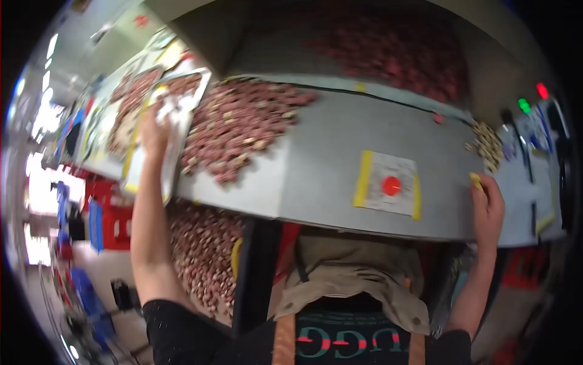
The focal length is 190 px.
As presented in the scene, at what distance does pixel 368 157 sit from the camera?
0.273 metres

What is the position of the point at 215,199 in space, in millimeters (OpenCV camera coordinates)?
(-134, 21, 324)

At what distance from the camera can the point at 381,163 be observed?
10.43 inches

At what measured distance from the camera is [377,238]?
338 millimetres

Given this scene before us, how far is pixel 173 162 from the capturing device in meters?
0.338

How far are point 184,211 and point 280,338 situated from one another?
1.680ft

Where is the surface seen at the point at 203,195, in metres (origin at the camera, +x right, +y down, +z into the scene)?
(-0.164, 0.015, 0.330)

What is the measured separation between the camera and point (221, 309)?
48.4 cm

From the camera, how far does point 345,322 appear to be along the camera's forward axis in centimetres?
19.1

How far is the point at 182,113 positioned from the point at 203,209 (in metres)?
0.292

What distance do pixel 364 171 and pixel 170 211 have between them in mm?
594

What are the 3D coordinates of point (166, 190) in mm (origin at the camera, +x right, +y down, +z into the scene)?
(-257, 4, 329)

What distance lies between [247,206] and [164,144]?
0.212 m

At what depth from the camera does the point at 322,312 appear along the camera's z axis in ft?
0.690

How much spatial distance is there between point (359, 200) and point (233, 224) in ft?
1.120

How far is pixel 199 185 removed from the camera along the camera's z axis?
0.334m

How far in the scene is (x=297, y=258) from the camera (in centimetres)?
42.9

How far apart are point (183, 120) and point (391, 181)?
438 millimetres
